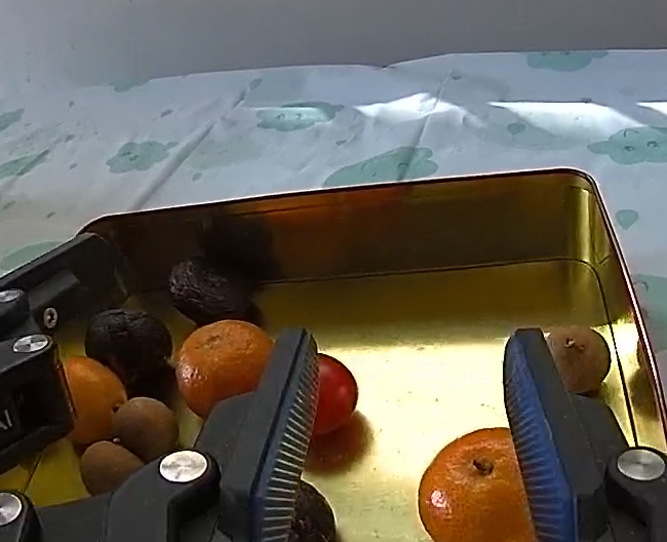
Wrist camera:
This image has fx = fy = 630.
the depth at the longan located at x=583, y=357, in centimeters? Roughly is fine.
21 centimeters
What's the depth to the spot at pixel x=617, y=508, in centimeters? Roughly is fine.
8 centimeters
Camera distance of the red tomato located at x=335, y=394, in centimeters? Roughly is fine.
22 centimeters
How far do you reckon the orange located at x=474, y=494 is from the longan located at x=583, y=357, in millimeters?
74 millimeters
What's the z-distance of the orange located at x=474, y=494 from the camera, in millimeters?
162 millimeters
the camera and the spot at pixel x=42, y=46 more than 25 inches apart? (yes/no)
Yes
